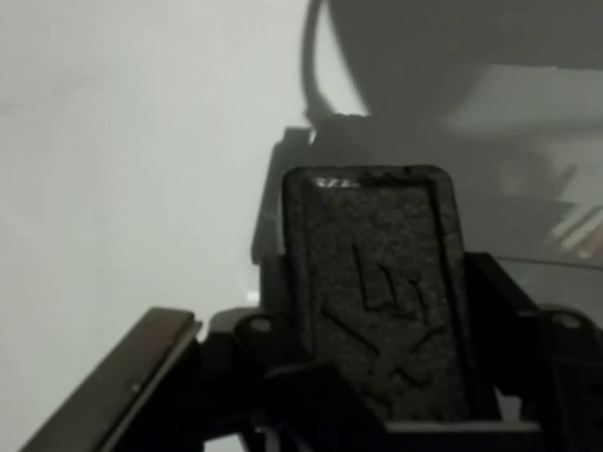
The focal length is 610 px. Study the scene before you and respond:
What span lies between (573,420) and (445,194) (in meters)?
0.09

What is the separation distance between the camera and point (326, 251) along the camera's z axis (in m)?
0.16

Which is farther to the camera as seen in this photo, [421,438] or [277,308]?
[277,308]

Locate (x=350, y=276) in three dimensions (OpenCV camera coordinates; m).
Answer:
(0.012, 0.013, 0.155)

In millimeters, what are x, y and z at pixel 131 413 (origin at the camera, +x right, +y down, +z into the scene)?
(-27, 30, 94)

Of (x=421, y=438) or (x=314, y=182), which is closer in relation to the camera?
(x=421, y=438)

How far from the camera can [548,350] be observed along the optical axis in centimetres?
11.6

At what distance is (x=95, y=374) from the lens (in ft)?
0.34

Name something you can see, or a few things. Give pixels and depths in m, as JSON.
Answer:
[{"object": "dark block", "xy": [369, 247], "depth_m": 0.160}]

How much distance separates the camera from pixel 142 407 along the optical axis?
0.10 meters

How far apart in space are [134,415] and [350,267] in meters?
0.08

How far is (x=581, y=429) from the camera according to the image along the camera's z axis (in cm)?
8.9

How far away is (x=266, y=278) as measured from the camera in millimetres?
147

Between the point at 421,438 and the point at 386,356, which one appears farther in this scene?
the point at 386,356

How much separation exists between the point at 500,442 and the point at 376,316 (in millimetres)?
58

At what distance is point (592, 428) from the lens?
89 mm

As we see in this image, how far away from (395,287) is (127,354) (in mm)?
72

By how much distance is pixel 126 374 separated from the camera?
103 millimetres
